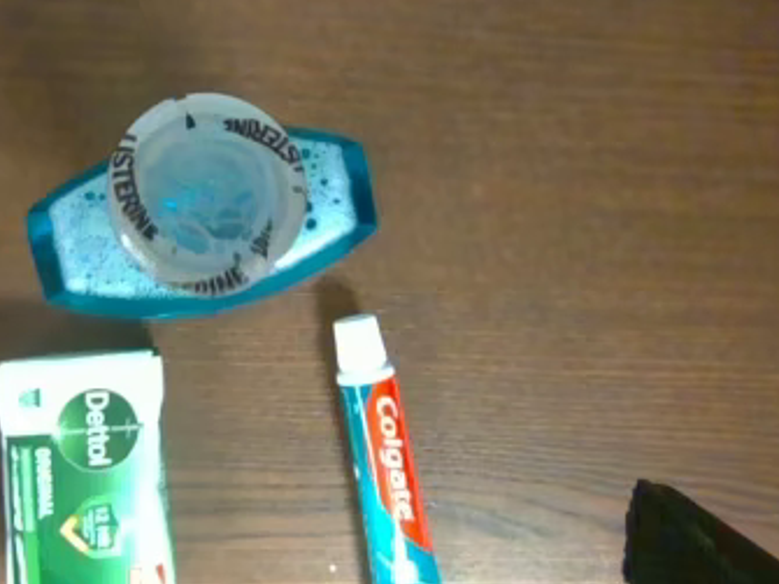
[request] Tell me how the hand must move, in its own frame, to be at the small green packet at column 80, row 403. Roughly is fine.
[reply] left: 3 in, down: 3 in and forward: 6 in
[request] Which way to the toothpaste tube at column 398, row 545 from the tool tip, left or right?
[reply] right
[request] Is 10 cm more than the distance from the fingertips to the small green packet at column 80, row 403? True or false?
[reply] false
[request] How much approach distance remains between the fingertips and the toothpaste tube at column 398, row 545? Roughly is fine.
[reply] 5 in
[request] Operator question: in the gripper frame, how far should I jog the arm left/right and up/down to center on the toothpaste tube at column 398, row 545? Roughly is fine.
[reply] right: 2 in and down: 6 in
